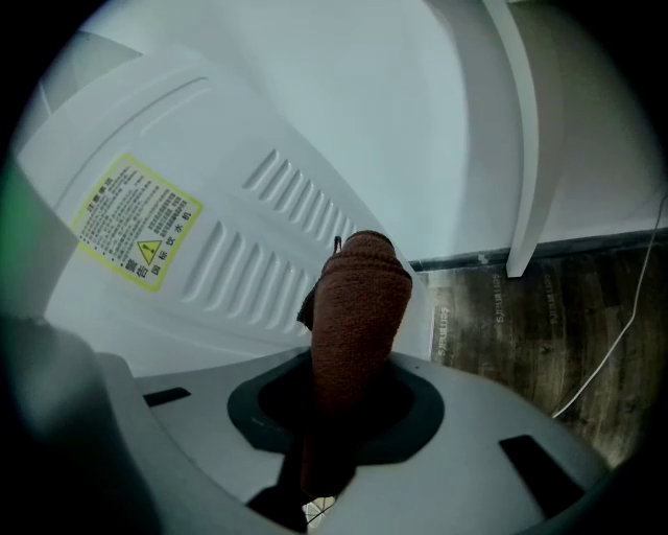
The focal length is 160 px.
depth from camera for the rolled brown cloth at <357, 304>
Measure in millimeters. The rolled brown cloth at <357, 304> sits 72 millimeters from the camera.
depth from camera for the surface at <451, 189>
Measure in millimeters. The surface at <451, 189> sits 280 millimeters from the camera.
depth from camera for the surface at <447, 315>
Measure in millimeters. The surface at <447, 315> sits 498 millimeters from the camera.
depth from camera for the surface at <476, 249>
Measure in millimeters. The surface at <476, 249> sits 412 millimeters from the camera.
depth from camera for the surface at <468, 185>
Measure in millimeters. The surface at <468, 185> sits 254 millimeters from the camera.
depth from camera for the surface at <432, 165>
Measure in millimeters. The surface at <432, 165> sits 250 millimeters from the camera.
